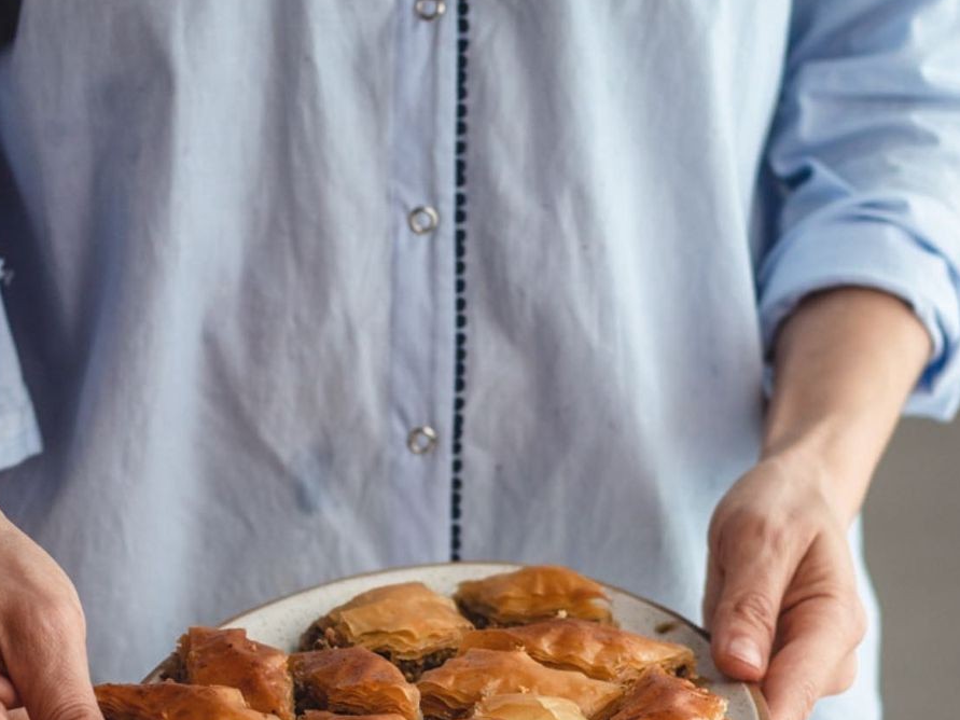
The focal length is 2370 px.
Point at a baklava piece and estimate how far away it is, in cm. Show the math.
Pixel: (587, 647)
Edge pixels: (465, 638), (695, 661)
Size in pixels = √((695 − 465)² + (661 − 638)²) = 231 px
True size ≈ 9.8 cm
Distance = focal length × true size / size in pixels = 2370 × 9.8 / 231 = 100.5 cm
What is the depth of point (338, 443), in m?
1.143
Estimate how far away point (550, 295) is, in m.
1.128
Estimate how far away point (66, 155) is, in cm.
111.5
